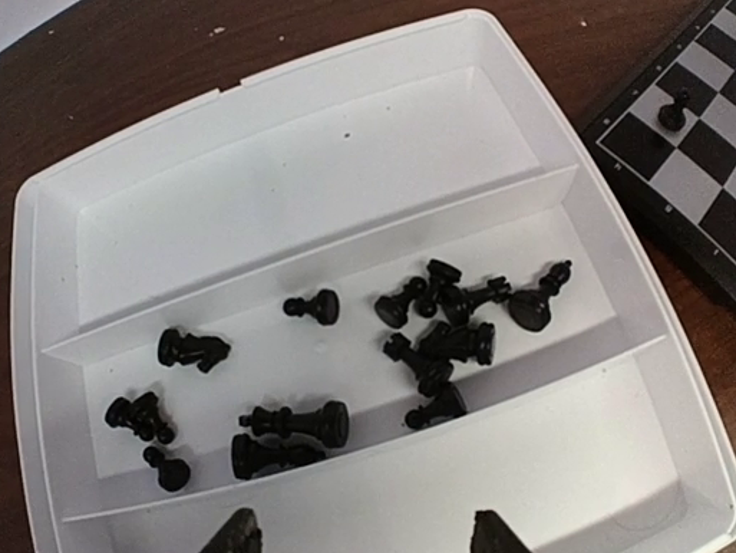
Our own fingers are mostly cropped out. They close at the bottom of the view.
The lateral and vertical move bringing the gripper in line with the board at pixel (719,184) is 178mm right and 52mm up.
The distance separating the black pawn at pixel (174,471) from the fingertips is 130mm.
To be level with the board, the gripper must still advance 136mm.
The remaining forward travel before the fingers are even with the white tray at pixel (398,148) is 185mm.
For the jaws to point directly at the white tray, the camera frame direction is up.
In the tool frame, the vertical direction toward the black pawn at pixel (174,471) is down.
